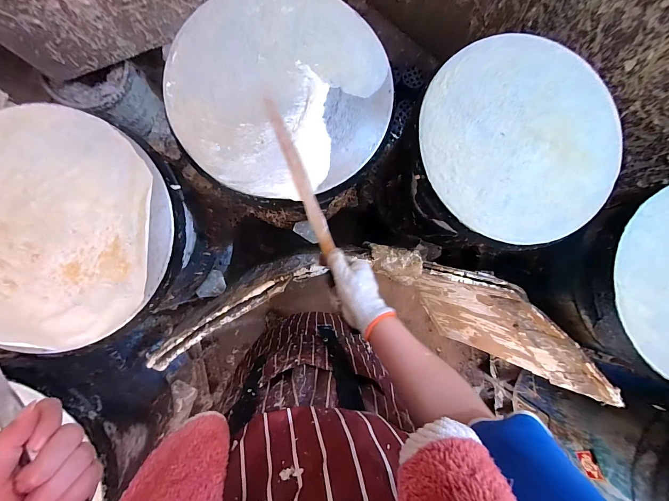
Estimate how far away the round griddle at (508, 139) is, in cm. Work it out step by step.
Edge pixels: (520, 33), (520, 245)
Real span ≈ 38.5 cm
Span in the image = 245 − 33 = 212 px
Focal length ≈ 300 px
Distance = focal length × real span ÷ span in the image = 300 × 38.5 ÷ 212 = 54.5 cm
